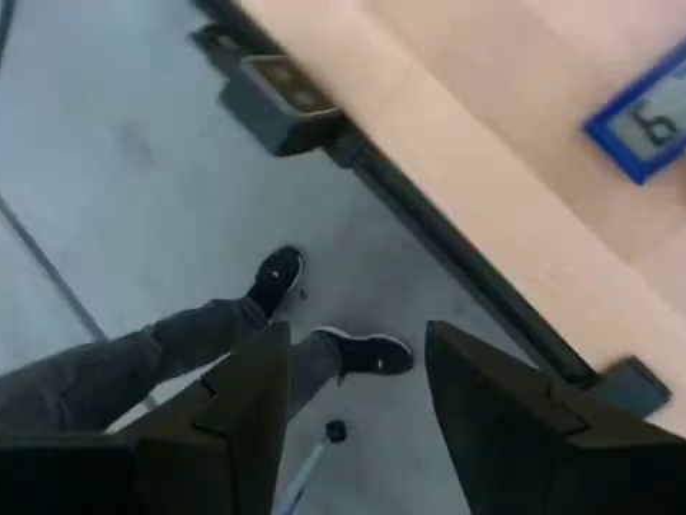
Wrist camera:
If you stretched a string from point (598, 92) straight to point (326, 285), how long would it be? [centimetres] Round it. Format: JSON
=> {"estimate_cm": 75}
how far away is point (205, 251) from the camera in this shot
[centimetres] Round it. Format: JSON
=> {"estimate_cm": 105}
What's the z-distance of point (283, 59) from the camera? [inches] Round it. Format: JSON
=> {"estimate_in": 10}
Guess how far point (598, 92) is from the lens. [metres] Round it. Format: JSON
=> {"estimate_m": 0.20}
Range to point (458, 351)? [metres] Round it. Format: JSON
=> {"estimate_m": 0.09}
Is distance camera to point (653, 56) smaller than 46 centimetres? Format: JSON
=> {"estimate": true}
